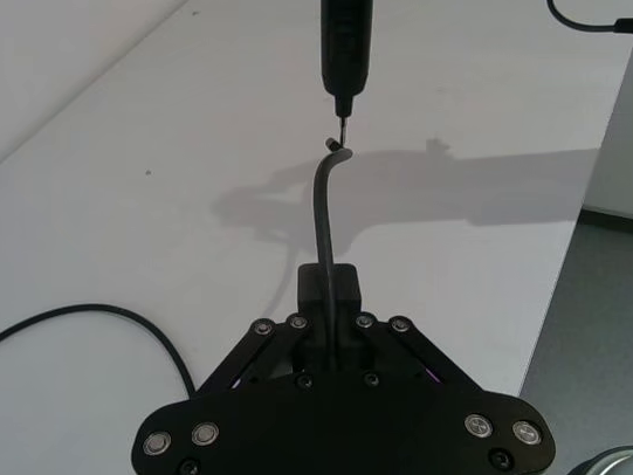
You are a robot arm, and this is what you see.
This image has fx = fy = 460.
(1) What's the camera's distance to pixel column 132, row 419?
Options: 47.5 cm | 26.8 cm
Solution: 26.8 cm
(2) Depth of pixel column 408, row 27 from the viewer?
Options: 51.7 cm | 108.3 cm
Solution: 51.7 cm
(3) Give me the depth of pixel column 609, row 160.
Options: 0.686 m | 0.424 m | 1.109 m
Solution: 1.109 m
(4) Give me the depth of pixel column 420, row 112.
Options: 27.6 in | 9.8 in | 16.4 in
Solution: 16.4 in
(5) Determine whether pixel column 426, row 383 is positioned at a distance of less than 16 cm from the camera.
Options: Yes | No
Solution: Yes
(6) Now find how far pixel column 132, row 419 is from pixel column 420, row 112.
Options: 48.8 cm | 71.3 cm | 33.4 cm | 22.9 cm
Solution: 33.4 cm
